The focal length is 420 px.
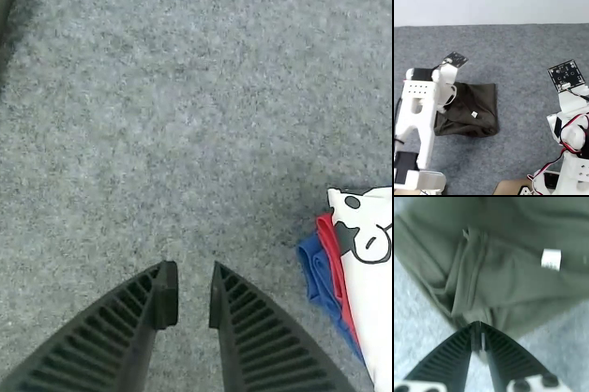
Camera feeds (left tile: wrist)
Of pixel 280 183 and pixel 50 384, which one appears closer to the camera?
pixel 50 384

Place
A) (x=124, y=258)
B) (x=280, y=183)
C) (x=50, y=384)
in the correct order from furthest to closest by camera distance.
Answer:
(x=280, y=183) → (x=124, y=258) → (x=50, y=384)

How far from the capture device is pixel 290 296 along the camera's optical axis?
31.0 cm

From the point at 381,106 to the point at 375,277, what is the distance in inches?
6.04

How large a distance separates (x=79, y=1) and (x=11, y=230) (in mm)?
163

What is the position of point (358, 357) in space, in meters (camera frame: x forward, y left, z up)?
(0.315, -0.123, -0.122)

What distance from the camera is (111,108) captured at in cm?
29.5

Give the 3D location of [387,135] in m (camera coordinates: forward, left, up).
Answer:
(0.347, -0.158, 0.050)

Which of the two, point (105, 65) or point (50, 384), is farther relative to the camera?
point (105, 65)

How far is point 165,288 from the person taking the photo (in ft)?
0.40

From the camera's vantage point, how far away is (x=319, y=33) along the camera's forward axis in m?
0.34

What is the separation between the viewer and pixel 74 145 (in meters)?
0.29

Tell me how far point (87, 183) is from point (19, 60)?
0.300 feet

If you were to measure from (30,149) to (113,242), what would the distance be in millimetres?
80

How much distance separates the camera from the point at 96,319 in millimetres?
103

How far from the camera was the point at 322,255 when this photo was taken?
0.30 metres

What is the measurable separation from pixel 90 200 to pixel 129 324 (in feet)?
0.61

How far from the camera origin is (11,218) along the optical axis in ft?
0.89

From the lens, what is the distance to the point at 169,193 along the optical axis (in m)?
0.30

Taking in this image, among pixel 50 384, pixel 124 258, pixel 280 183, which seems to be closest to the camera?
pixel 50 384

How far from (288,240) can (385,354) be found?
99mm

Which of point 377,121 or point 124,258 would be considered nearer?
point 124,258

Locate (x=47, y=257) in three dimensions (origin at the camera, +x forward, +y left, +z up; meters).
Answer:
(0.274, 0.095, -0.039)
